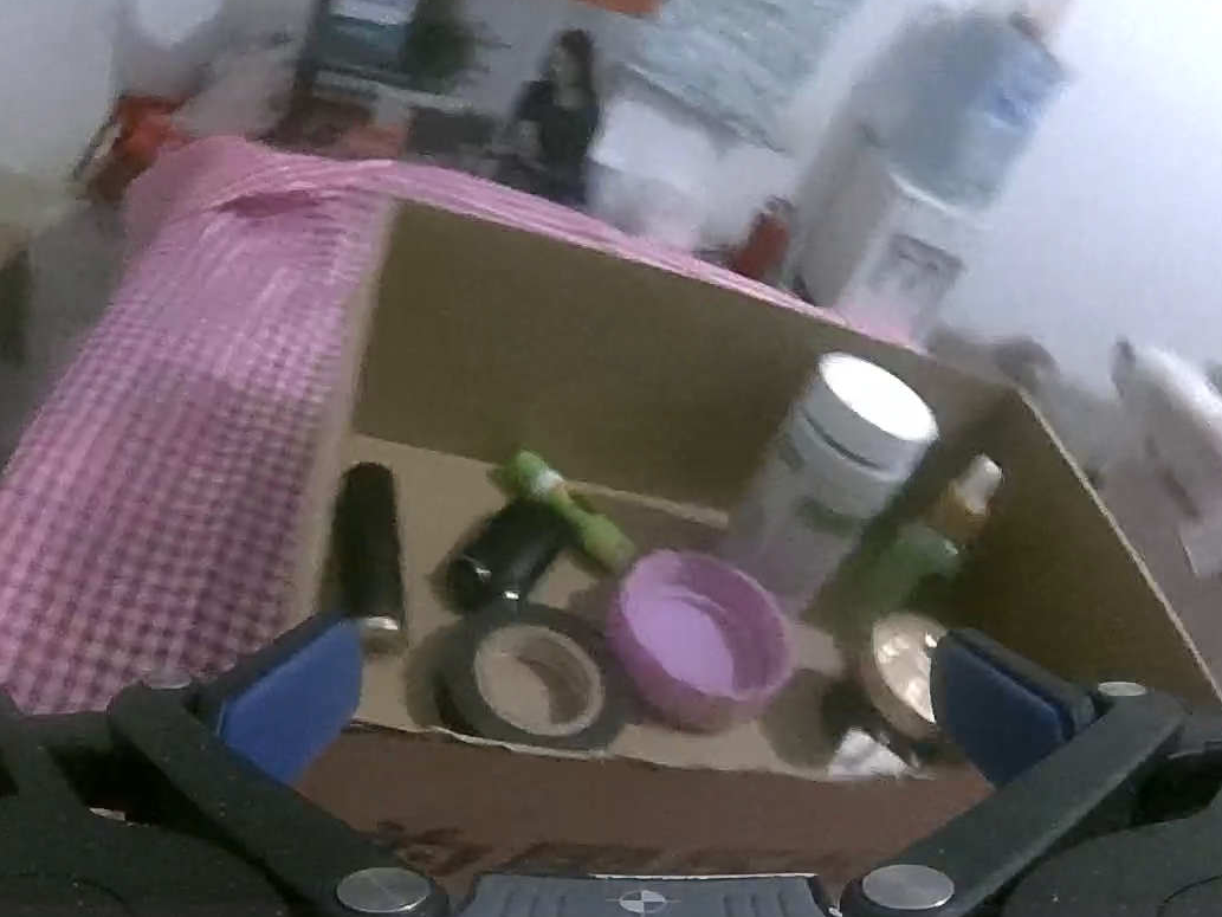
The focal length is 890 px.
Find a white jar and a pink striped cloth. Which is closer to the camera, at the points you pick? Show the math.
White jar: at (857, 432), depth ≈ 33.5 cm
Pink striped cloth: at (134, 540), depth ≈ 27.3 cm
Compare the depths: 27.3 < 33.5
Closer: pink striped cloth
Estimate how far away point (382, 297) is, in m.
0.342
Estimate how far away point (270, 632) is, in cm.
27.1
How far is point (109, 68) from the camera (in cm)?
107.3
